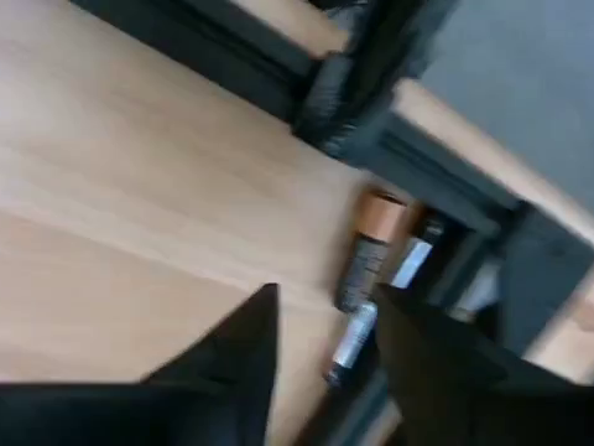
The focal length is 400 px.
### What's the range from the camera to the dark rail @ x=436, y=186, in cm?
Close to 13.7 centimeters.

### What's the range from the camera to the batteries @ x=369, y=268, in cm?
Close to 15.5 centimeters.

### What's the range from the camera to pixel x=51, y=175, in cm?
Close to 11.5 centimeters.

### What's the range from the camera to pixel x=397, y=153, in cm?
Close to 12.7 centimeters.

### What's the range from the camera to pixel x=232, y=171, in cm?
Close to 13.1 centimeters.

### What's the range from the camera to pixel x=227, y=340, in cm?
Close to 7.0 centimeters.

